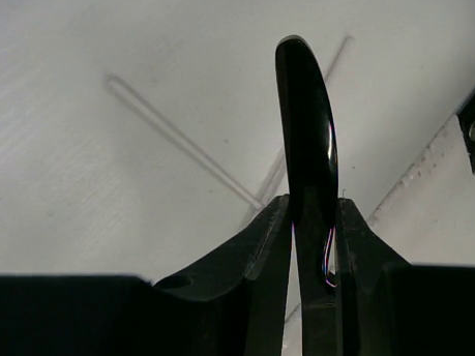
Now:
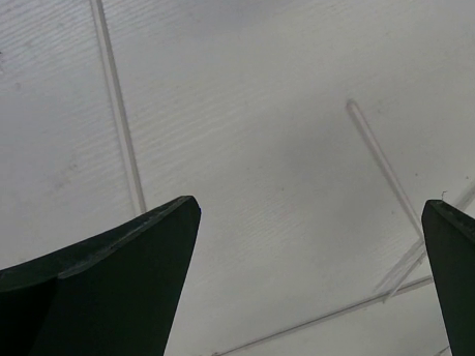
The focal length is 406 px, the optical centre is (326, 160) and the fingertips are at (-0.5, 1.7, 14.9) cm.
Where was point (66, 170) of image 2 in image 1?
out of view
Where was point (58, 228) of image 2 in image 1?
out of view
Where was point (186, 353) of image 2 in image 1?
out of view
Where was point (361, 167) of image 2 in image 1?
[152, 152]
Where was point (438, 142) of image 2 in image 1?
[240, 97]
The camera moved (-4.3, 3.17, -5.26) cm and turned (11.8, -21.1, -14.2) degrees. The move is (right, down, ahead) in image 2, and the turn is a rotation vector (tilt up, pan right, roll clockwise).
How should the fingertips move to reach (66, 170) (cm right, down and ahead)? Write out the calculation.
In image 1: out of view, so can't triangulate
Depth by eye: about 27.5 cm
Right of the camera: about -17.8 cm
Down from the camera: about 0.7 cm
Offset = (right, down, depth) - fingertips = (-17.8, 0.7, 27.5) - (-0.5, 1.7, 14.9) = (-17.3, -1.0, 12.6) cm
Between the fingers? no
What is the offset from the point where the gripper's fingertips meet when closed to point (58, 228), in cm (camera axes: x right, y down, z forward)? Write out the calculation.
In image 1: out of view, so can't triangulate
Depth by eye: about 28.2 cm
Right of the camera: about -18.9 cm
Down from the camera: about 4.8 cm
Offset = (right, down, depth) - fingertips = (-18.9, 4.8, 28.2) - (-0.5, 1.7, 14.9) = (-18.4, 3.1, 13.3) cm
Between the fingers? no
